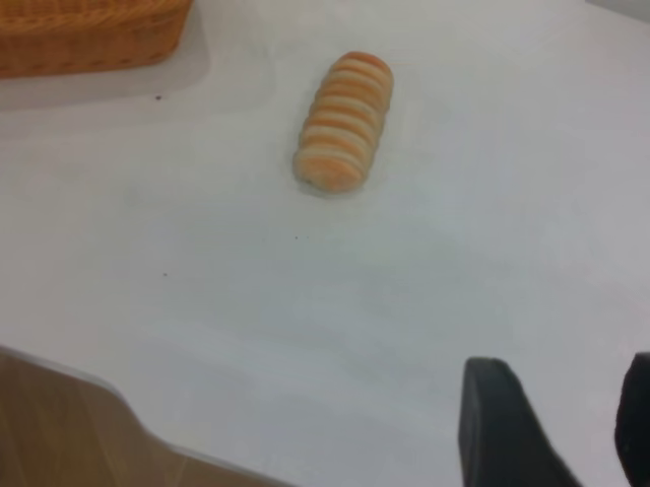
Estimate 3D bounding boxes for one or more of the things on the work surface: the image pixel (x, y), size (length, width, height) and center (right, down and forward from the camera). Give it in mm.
1. bread roll: [342, 130], [137, 62, 40], [17, -103, 535] mm

